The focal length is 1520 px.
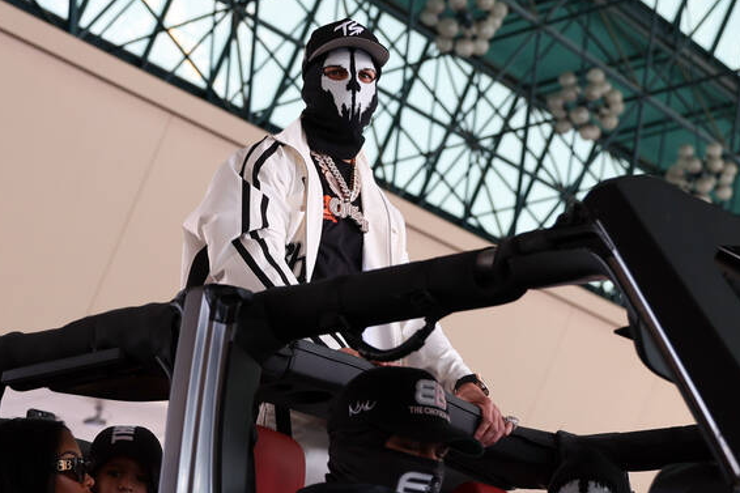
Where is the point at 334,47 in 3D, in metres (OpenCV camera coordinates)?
(-0.09, -0.52, 4.00)

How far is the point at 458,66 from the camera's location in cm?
2559

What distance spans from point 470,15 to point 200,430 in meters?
13.2

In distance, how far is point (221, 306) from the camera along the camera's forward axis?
2577 mm

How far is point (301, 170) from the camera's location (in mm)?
3861

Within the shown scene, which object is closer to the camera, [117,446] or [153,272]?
[117,446]

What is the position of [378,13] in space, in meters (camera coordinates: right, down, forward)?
(0.13, -3.51, 22.94)

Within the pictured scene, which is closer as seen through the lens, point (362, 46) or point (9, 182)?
point (362, 46)

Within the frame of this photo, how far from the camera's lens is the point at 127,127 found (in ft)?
45.4

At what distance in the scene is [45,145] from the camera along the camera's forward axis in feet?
43.7

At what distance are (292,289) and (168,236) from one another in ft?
40.4

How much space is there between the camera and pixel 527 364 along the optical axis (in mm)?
19692

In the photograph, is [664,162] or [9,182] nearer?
[9,182]

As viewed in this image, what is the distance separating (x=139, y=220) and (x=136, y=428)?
1123 centimetres

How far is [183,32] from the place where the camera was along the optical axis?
1999 cm

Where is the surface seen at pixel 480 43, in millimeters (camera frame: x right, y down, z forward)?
(1116, -2056, 15494)

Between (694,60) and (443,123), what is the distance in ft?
13.5

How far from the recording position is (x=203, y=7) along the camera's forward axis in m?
20.2

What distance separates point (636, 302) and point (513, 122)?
80.9 ft

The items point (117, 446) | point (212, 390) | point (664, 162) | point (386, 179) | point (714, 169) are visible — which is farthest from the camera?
point (664, 162)

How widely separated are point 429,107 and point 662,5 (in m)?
4.18

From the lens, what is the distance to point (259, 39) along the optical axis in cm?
2180

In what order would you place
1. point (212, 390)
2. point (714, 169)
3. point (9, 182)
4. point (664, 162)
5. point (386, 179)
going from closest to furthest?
point (212, 390), point (9, 182), point (714, 169), point (386, 179), point (664, 162)
